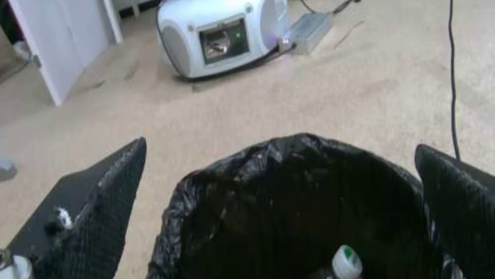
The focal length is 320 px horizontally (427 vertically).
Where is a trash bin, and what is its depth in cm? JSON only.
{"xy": [262, 217], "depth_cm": 38.7}
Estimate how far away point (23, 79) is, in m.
1.855
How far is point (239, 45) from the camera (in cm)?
116.8
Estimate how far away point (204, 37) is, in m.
1.144
